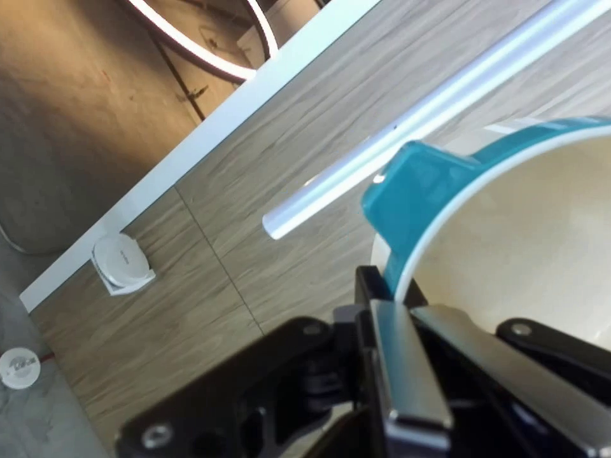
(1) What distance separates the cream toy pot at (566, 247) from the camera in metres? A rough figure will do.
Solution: Maybe 0.2m.
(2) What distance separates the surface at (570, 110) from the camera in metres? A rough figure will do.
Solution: Maybe 1.3m.
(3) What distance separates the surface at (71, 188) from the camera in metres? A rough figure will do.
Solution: Maybe 3.1m.
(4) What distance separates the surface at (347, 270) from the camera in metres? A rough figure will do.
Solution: Maybe 1.6m.
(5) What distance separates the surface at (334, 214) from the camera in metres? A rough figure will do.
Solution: Maybe 1.6m.
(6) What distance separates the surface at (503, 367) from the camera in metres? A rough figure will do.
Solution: Maybe 0.1m.
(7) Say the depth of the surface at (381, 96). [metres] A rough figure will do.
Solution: Close to 1.5m.
